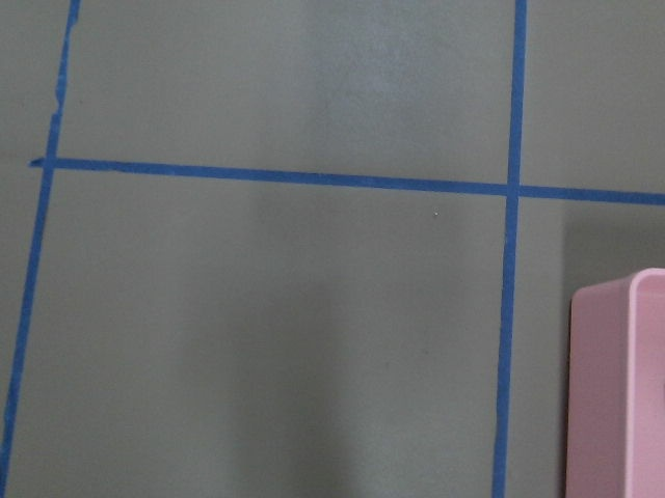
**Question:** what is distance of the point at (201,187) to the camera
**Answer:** 16.4 inches.

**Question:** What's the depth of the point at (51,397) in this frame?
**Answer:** 16.0 inches.

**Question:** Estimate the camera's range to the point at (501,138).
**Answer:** 16.1 inches.

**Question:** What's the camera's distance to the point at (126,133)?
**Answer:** 16.8 inches.

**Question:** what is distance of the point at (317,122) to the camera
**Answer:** 16.5 inches.

